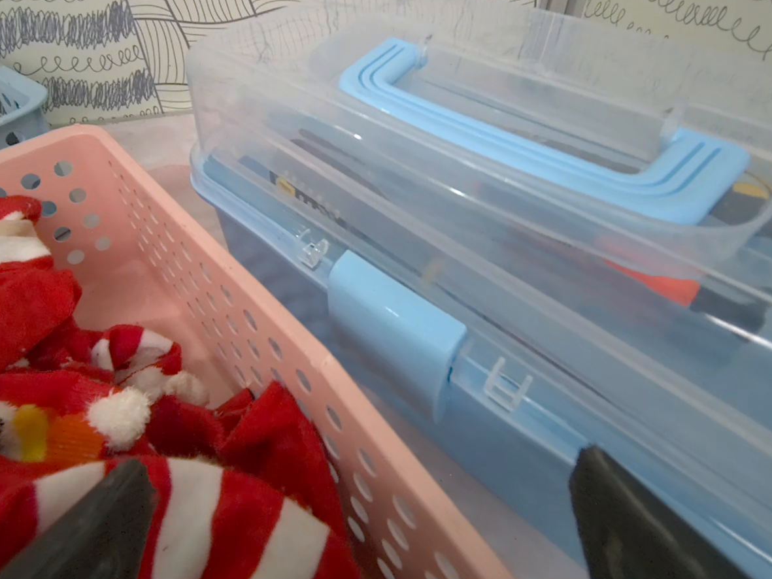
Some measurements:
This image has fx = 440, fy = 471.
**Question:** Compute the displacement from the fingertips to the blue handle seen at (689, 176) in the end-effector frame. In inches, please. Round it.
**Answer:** Shift 3 inches right, 2 inches up and 2 inches forward.

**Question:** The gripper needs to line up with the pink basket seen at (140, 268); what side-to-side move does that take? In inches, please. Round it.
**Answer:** My estimate is 5 inches left.

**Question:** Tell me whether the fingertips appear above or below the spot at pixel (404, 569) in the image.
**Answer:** The fingertips appear above the spot at pixel (404, 569) in the image.

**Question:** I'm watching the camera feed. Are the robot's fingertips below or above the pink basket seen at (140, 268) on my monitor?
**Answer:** The robot's fingertips appear below the pink basket seen at (140, 268) in the photo.

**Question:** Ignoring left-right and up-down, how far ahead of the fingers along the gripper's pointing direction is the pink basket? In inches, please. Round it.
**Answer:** 6 inches in the pointing direction.

